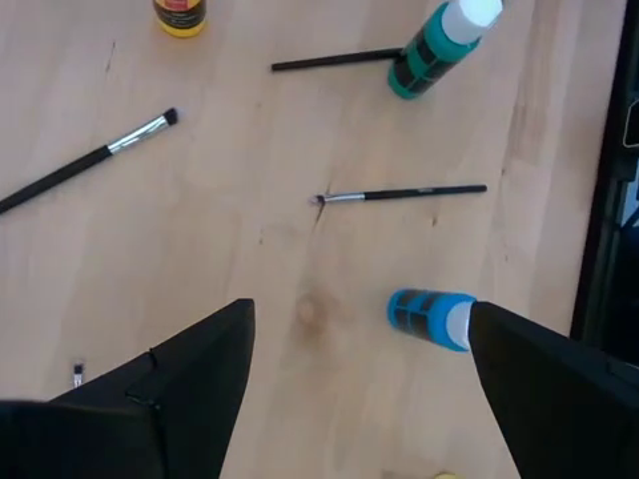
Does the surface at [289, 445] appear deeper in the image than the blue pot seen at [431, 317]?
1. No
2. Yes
2
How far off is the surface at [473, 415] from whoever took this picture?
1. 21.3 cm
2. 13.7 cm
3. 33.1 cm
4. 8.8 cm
3
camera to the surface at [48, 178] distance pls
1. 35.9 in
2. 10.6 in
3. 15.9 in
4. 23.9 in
2
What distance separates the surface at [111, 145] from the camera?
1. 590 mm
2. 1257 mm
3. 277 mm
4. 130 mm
3
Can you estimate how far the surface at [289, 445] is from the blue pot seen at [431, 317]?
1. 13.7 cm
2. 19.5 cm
1
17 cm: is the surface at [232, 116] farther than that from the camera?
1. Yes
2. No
1
